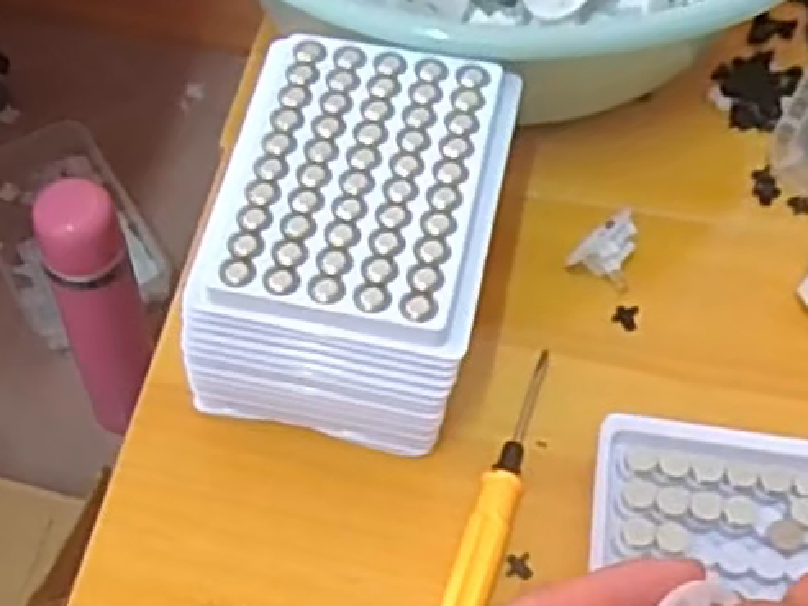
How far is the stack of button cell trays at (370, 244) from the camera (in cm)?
43.1
